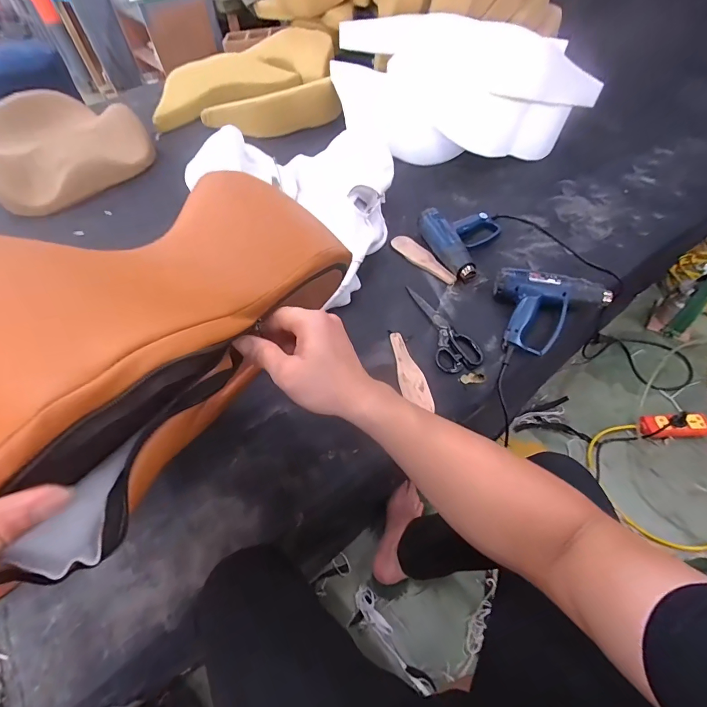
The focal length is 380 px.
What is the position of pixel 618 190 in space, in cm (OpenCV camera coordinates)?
(83.8, -51.5, 120.9)

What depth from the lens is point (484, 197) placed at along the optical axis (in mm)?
1221

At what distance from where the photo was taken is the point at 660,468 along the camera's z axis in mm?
928

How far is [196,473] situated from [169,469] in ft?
0.184

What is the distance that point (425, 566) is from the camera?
0.782m

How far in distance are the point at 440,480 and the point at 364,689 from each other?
0.313m

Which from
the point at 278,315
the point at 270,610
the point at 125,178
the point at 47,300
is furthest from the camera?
the point at 125,178

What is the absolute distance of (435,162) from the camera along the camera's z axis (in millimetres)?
1273

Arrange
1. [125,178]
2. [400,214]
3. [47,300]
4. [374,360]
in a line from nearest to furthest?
[47,300] → [374,360] → [400,214] → [125,178]

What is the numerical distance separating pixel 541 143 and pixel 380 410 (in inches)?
52.53

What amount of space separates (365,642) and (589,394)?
892 millimetres

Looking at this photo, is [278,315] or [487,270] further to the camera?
[487,270]

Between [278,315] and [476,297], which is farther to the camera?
[476,297]

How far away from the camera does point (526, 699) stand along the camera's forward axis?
1.256ft

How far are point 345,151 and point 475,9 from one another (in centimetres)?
127.2

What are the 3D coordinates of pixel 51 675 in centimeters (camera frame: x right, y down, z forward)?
(-45.9, 49.1, 58.2)

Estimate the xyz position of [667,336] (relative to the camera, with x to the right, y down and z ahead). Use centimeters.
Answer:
(96.4, -5.3, 117.4)

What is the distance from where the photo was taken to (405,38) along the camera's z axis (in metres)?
1.401

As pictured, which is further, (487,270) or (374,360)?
(487,270)

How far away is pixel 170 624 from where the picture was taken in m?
0.601

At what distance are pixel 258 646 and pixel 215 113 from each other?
194.8 cm

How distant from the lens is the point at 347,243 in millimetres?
896

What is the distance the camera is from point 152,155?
1.636 m
